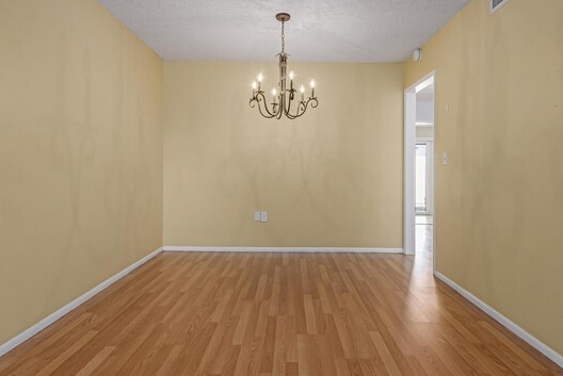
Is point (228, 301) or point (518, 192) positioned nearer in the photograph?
point (518, 192)

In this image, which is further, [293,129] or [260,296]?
[293,129]

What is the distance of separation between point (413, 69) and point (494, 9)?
1800mm

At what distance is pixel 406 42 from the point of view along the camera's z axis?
4.02m

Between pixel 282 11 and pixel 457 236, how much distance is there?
277 cm

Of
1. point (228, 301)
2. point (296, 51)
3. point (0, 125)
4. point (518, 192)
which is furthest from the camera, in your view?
point (296, 51)

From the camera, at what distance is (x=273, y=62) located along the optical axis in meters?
4.74

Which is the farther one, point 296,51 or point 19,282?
point 296,51

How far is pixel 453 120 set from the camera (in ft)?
11.1

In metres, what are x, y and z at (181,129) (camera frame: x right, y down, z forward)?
(-1.43, -0.85, 4.88)

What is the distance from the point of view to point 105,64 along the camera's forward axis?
326 cm

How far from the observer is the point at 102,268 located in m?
3.32

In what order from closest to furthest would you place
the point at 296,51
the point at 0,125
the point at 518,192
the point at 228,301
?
the point at 0,125, the point at 518,192, the point at 228,301, the point at 296,51

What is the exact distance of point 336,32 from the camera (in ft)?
12.3

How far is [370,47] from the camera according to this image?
419 cm

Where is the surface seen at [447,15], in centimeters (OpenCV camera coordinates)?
(165, -172, 333)

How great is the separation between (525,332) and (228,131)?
12.8ft

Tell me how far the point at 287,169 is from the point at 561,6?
3380mm

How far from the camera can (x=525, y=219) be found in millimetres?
2356

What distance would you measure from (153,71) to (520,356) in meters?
4.71

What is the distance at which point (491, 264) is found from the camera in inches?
109

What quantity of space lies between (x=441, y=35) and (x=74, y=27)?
3.56 meters

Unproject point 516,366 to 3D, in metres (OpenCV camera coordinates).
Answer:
(1.38, 1.04, 2.04)
